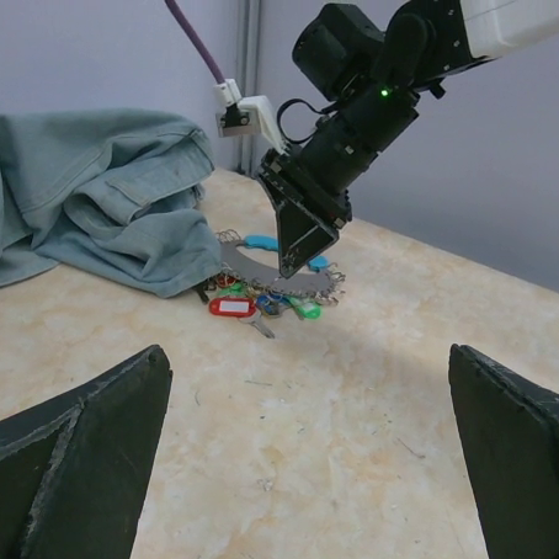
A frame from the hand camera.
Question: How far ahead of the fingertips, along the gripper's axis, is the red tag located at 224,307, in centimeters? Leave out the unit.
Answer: 23.5

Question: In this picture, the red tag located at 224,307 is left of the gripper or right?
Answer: left

